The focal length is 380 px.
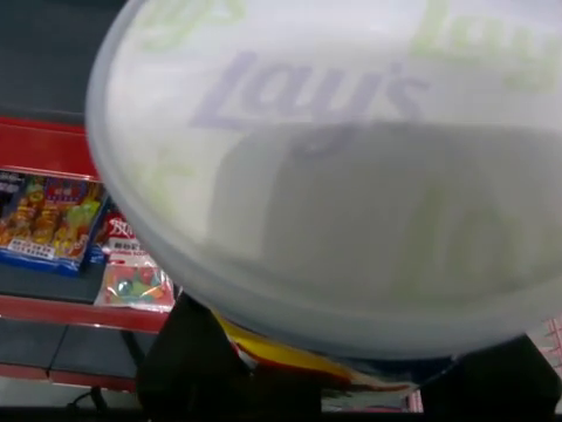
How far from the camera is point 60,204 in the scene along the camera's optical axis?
2.211 ft

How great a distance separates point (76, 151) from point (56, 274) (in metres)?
0.448

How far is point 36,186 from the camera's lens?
0.688 m

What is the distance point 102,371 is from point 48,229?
1.495 feet

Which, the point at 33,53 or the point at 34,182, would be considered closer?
the point at 33,53

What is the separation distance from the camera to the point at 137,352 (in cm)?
95.9

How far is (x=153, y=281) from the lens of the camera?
2.064 ft

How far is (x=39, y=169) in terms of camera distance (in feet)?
0.918

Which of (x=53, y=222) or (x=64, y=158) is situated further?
(x=53, y=222)

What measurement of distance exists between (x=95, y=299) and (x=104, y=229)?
0.119 m

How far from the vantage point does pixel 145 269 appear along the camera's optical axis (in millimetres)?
634

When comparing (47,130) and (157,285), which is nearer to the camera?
(47,130)

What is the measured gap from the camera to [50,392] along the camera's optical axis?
3.165 feet

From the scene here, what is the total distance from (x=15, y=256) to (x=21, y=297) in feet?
0.218

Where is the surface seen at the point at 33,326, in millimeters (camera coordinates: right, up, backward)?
(-618, -288, -978)

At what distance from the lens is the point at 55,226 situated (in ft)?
2.144

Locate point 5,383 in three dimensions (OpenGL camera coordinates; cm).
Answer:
(-67.6, -42.4, -96.4)
